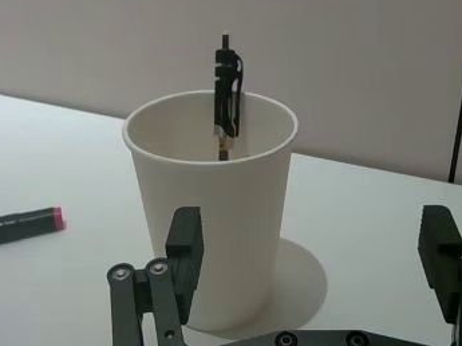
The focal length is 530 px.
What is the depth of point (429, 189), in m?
0.426
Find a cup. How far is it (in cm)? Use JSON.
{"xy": [210, 205], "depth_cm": 24.2}
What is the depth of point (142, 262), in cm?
34.1
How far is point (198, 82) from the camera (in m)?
0.495
